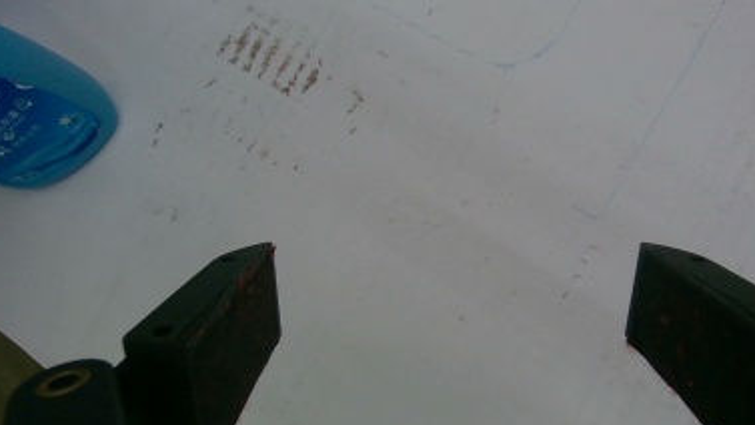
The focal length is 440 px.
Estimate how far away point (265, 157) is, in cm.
29.2
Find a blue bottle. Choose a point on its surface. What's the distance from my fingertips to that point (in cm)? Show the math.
Where the fingertips would meet: pixel (446, 265), depth ≈ 11.2 cm
Blue bottle: pixel (51, 107), depth ≈ 26.4 cm
Forward = object depth − fingertip depth = 26.4 − 11.2 = 15.2 cm
Right of the fingertips ≈ -22.9 cm
Down from the fingertips ≈ -8.8 cm
Distance = √(forward² + right² + down²) = √(15.2² + (-22.9)² + (-8.8)²) = 28.9 cm
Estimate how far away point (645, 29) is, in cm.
27.5
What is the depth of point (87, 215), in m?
0.302
